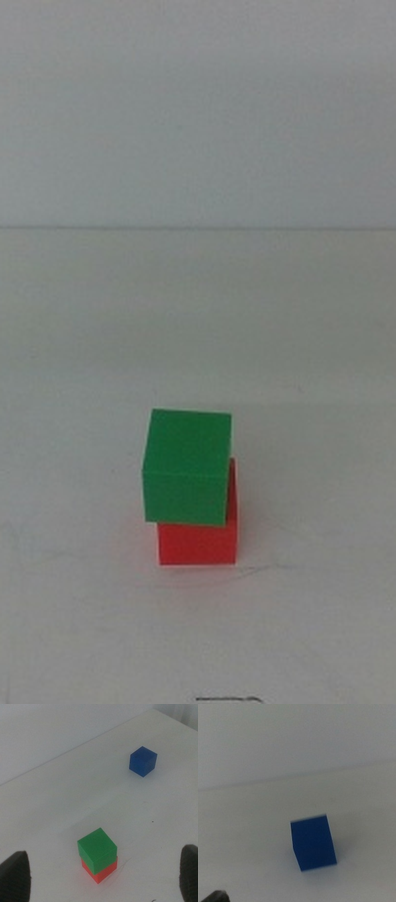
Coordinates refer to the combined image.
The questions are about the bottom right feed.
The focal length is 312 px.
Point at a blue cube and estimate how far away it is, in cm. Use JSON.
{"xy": [313, 843], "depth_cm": 38.3}
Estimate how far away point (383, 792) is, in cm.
50.5
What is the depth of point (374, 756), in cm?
57.0
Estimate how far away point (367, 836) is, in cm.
44.5
